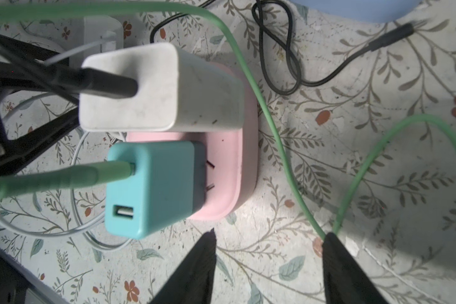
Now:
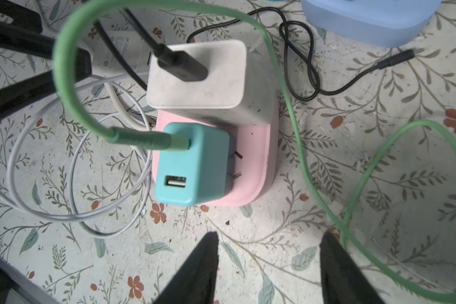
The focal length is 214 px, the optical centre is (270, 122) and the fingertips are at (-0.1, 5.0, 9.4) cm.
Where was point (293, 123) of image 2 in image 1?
[270, 124]
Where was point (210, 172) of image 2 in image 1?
[167, 194]
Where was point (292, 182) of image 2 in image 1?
[276, 187]
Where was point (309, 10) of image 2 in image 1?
out of view
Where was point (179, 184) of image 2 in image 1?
[128, 214]
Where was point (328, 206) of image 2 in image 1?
[313, 215]
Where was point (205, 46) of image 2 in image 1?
[133, 53]
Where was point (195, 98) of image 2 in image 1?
[127, 118]
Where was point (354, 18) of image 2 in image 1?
out of view
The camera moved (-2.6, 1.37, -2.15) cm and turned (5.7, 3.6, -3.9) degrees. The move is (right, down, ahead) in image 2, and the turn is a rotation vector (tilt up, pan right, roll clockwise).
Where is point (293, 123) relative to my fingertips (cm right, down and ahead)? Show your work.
In image 1: (270, 124)
Lens distortion: small
With the camera's turn undone = (270, 124) rotated by (-5.7, -3.6, 3.9) degrees = (256, 145)
Parallax in x = 256 - 293 = -37 px
Pixels from centre = 256 - 270 = -14 px
Depth = (focal length * move right - pixels from centre * move ahead) / parallax = (214 * (-2.6) - (-14) * (-2.15)) / (-37) = (-556.4 - 30.1) / (-37) = -586.5 / (-37) = 15.9 cm
Right of the camera = (x - centre x) * depth / focal length = (293 - 270) * 15.9 / 214 = 1.7 cm
Down from the camera = (y - centre y) * depth / focal length = (123 - 122) * 15.9 / 214 = 0.1 cm
From the fingertips = (right, down, depth) - fingertips = (1.7, 0.1, 15.9) - (-0.1, 5.0, 9.4) = (1.8, -4.9, 6.5) cm
Between the fingers? no
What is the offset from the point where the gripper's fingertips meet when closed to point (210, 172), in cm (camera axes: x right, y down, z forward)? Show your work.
In image 1: (167, 194)
Lens distortion: small
With the camera's turn undone = (167, 194) rotated by (-5.7, -3.6, 3.9) degrees = (140, 213)
Parallax in x = 140 - 210 = -70 px
Pixels from centre = 140 - 270 = -130 px
Depth = (focal length * move right - pixels from centre * move ahead) / parallax = (214 * (-2.6) - (-130) * (-2.15)) / (-70) = (-556.4 - 279.5) / (-70) = -835.9 / (-70) = 11.9 cm
Right of the camera ~ -3.3 cm
Down from the camera ~ 2.6 cm
From the fingertips = (right, down, depth) - fingertips = (-3.3, 2.6, 11.9) - (-0.1, 5.0, 9.4) = (-3.2, -2.4, 2.5) cm
Between the fingers? no
